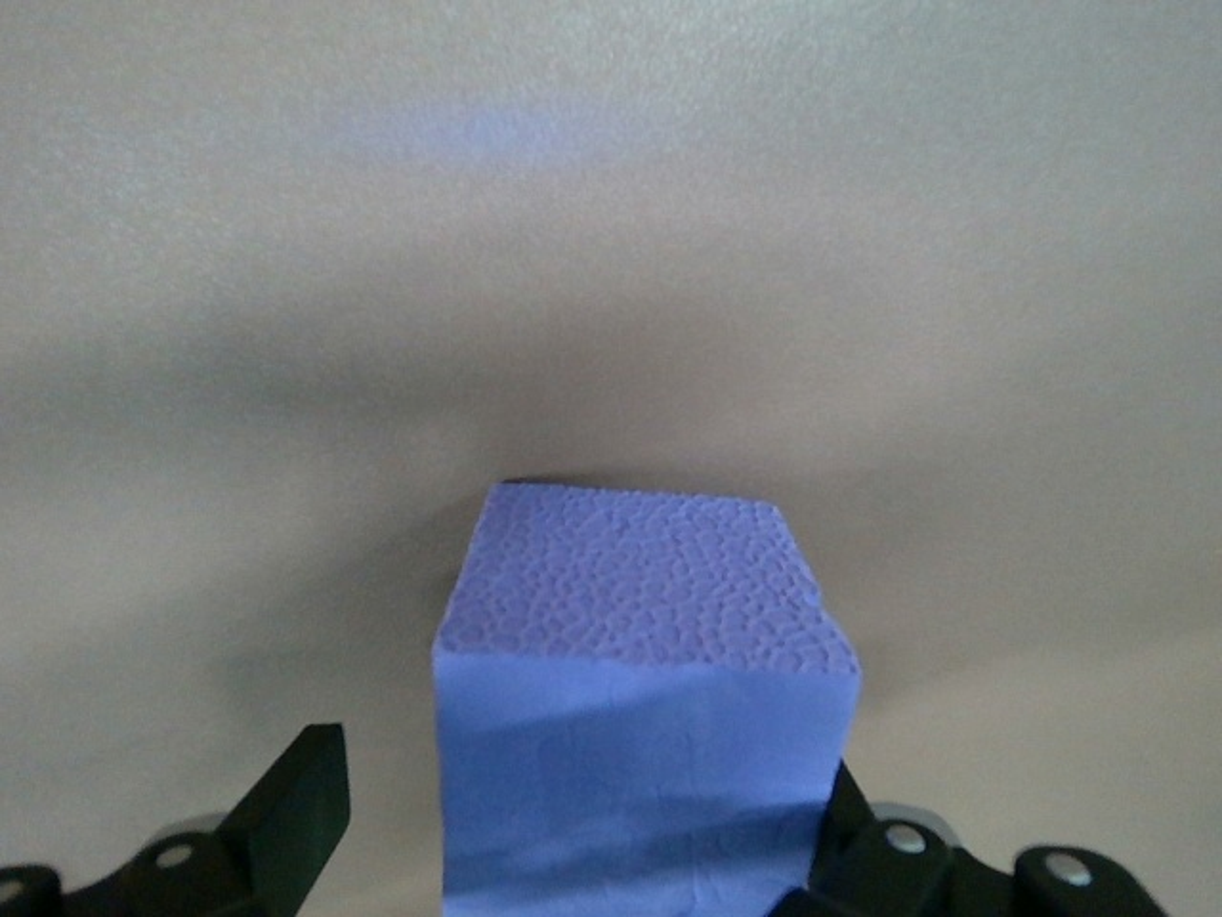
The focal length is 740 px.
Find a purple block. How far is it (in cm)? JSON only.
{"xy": [650, 593], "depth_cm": 11.8}
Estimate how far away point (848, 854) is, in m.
0.102
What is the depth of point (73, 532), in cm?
15.4
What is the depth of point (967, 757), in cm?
18.3
